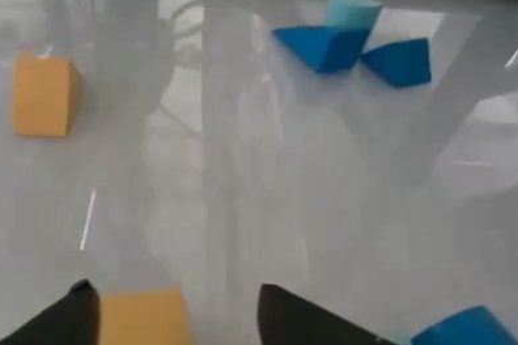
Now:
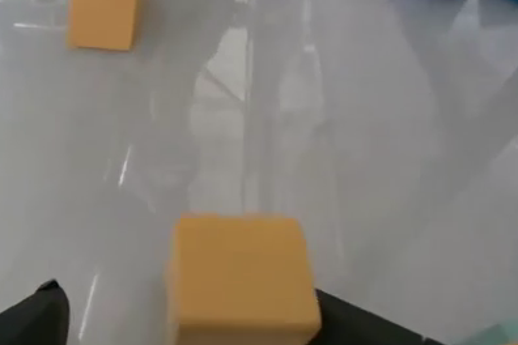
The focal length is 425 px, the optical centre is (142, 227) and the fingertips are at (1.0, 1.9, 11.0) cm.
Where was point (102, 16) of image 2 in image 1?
[41, 108]
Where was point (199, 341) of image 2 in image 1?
out of view
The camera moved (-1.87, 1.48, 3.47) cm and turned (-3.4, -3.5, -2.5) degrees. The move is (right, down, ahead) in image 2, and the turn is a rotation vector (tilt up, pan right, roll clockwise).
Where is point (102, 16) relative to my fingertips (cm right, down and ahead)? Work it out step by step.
Match in image 1: (41, 108)
Lens distortion: small
Corrected for the turn = (41, 108) rotated by (3.4, 3.5, 2.5) degrees = (72, 78)
Disparity in y = 78 − 16 = 62 px
Pixels from centre = 78 − 227 = -149 px
Depth = (focal length × move down − pixels from centre × move ahead) / disparity = (425 × 1.48 − (-149) × 3.47) / 62 = (629 − (-517.03)) / 62 = 1146.03 / 62 = 18.5 cm
Right of the camera = (x − centre x) × depth / focal length = (102 − 142) × 18.5 / 425 = -1.7 cm
Down from the camera = (y − centre y) × depth / focal length = (16 − 227) × 18.5 / 425 = -9.2 cm
Offset = (right, down, depth) − fingertips = (-1.7, -9.2, 18.5) − (1.0, 1.9, 11.0) = (-2.7, -11.1, 7.5) cm
Between the fingers? no
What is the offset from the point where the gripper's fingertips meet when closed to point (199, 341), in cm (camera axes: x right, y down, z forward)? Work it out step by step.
Match in image 1: out of view, so can't triangulate
Depth ≈ 9.4 cm
Right of the camera = (x − centre x) × depth / focal length = (199 − 142) × 9.4 / 425 = 1.3 cm
Down from the camera = (y − centre y) × depth / focal length = (341 − 227) × 9.4 / 425 = 2.5 cm
Offset = (right, down, depth) − fingertips = (1.3, 2.5, 9.4) − (1.0, 1.9, 11.0) = (0.3, 0.6, -1.6) cm
Between the fingers? yes
